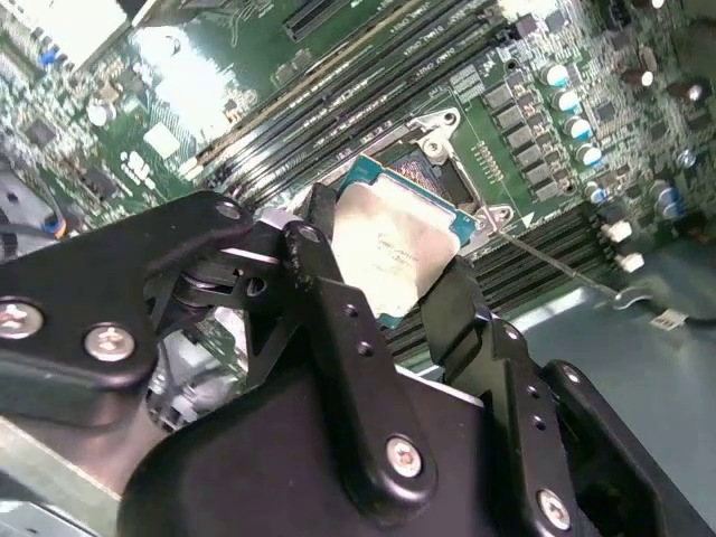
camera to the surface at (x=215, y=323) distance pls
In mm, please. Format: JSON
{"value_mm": 263}

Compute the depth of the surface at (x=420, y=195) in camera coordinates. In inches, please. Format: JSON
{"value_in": 5.4}

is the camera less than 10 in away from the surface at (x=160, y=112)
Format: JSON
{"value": true}

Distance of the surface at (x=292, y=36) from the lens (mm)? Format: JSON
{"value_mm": 174}

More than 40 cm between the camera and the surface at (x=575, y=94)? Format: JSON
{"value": false}

